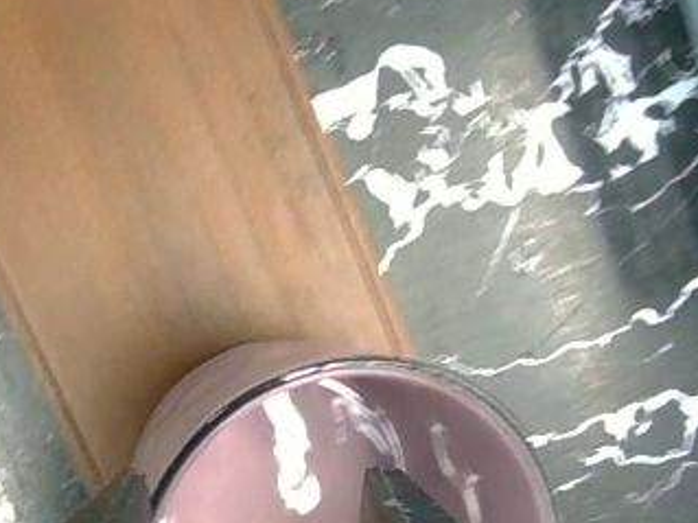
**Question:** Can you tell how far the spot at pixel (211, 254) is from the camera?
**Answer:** about 261 mm

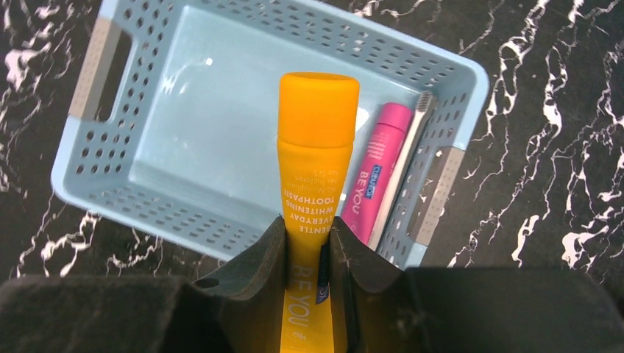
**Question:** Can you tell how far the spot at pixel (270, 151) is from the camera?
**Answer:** about 327 mm

